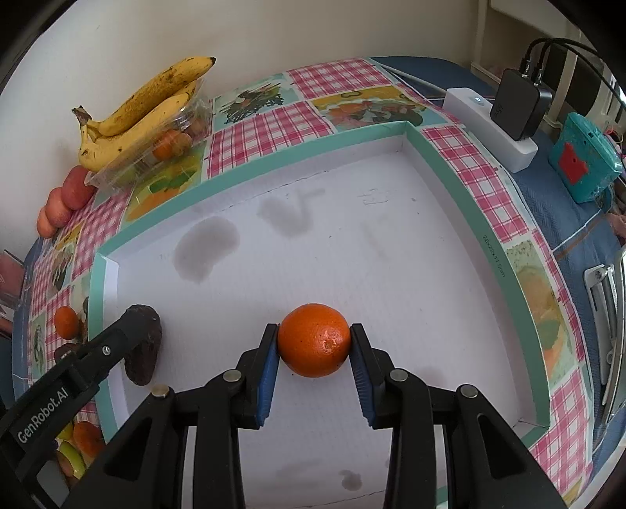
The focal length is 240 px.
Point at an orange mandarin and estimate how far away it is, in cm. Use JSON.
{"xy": [314, 339], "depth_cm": 10.2}
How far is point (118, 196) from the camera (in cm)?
24.3
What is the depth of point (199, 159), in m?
0.220
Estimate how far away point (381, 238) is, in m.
0.149
